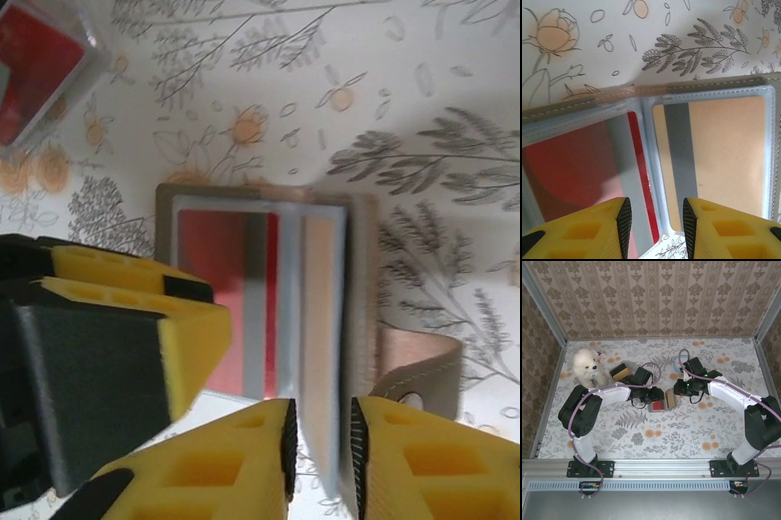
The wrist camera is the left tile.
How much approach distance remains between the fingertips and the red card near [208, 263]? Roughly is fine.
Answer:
The red card near [208, 263] is 11 cm ahead.
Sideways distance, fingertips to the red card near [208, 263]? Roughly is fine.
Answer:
Approximately 5 cm to the left.
